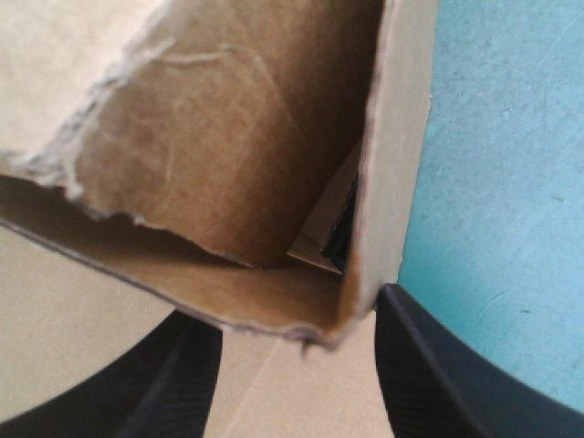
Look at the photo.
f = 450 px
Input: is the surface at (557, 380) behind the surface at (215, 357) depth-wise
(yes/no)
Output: yes
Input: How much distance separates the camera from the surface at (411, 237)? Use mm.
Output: 239 mm
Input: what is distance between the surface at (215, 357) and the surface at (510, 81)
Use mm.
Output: 203 mm
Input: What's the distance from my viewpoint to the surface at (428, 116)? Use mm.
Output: 241 mm
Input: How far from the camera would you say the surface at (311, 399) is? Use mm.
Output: 243 mm
